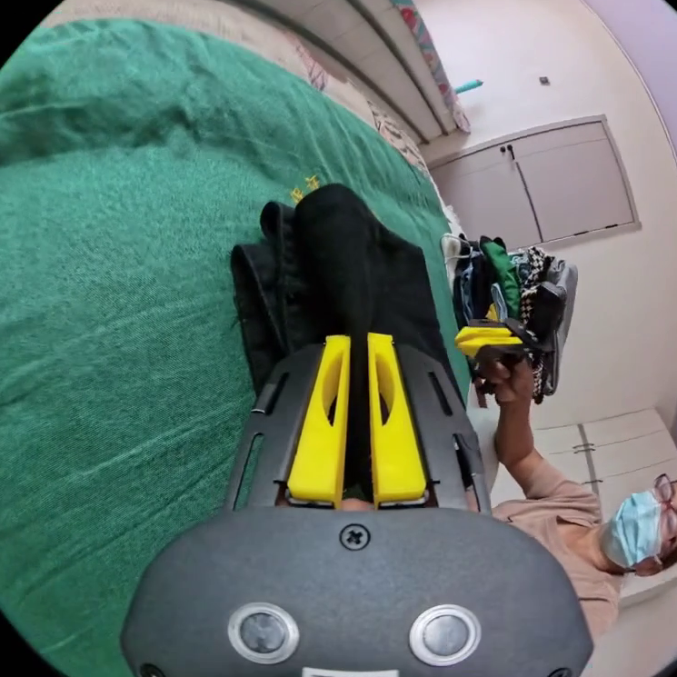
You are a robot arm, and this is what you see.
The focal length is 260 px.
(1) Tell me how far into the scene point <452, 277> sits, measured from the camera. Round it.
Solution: 110 centimeters
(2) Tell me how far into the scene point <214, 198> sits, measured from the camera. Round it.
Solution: 26 centimeters
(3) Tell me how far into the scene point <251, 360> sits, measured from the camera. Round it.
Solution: 26 centimeters
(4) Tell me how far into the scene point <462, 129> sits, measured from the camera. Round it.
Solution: 241 centimeters
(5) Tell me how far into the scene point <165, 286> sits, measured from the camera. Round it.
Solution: 20 centimeters
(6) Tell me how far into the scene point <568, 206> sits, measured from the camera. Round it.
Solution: 224 centimeters
